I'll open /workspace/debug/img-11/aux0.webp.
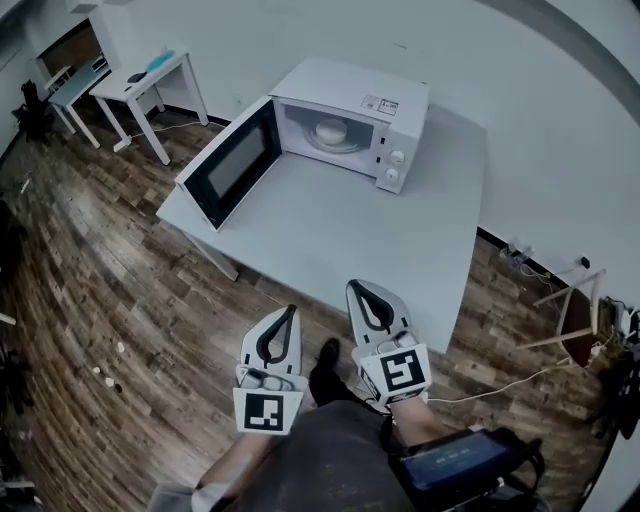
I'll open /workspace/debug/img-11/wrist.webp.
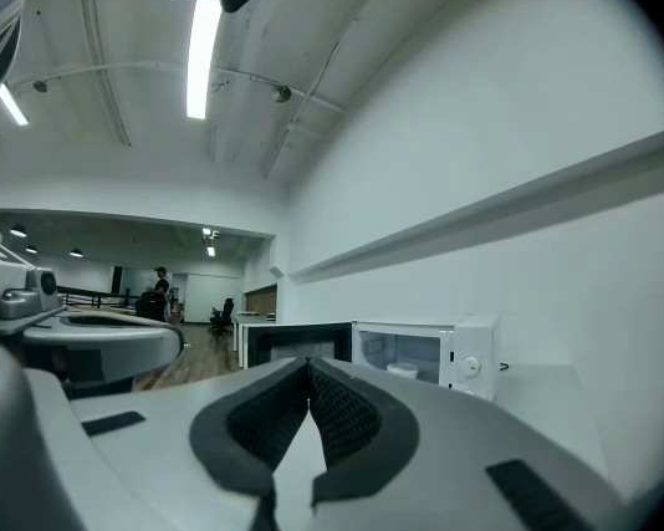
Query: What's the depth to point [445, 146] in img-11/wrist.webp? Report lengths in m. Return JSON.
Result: {"estimate_m": 0.80}
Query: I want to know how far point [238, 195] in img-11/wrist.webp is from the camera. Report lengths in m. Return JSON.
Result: {"estimate_m": 2.43}
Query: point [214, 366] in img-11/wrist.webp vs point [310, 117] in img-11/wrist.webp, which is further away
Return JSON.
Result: {"estimate": "point [214, 366] in img-11/wrist.webp"}
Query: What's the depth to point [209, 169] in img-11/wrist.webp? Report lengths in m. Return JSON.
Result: {"estimate_m": 2.25}
